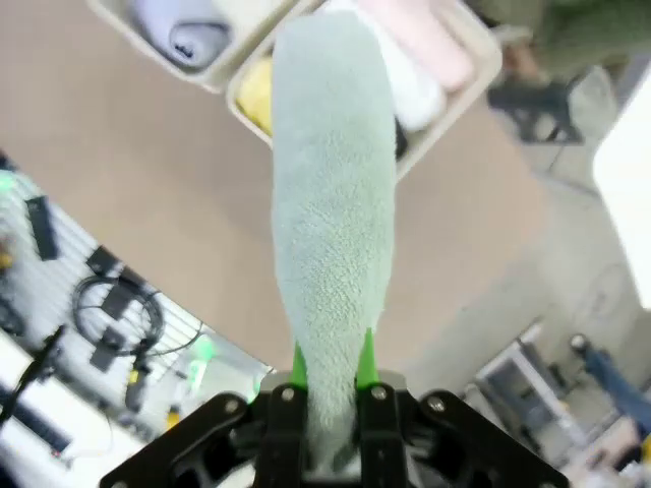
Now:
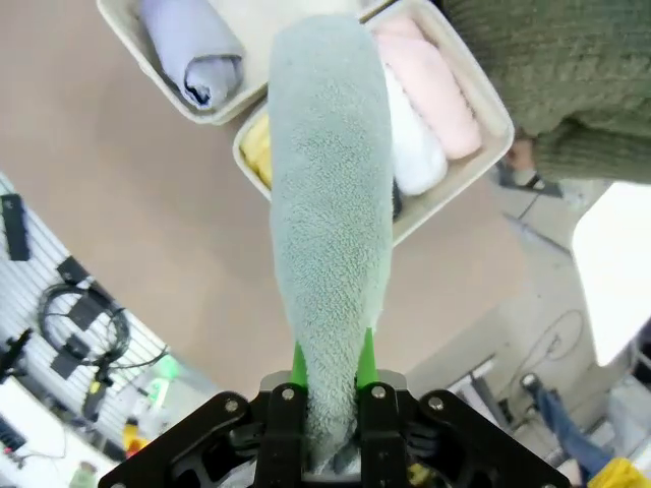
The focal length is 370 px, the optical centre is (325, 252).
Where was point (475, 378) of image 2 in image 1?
[524, 344]
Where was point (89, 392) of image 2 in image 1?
[128, 383]
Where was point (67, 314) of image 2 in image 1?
[100, 306]
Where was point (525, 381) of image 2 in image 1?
[573, 343]
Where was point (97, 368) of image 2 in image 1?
[134, 357]
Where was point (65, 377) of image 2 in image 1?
[104, 371]
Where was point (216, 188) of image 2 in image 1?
[225, 154]
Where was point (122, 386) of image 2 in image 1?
[162, 374]
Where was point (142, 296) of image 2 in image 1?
[167, 270]
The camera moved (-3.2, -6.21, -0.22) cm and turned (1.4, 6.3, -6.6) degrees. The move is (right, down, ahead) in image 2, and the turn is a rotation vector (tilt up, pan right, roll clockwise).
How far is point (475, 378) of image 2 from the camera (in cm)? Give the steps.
Same point in image 1: (524, 344)
Lens distortion: too large to triangulate
Depth ≈ 208.1 cm
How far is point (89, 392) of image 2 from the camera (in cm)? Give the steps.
Same point in image 1: (128, 383)
Lens distortion: too large to triangulate
Depth ≈ 73.1 cm
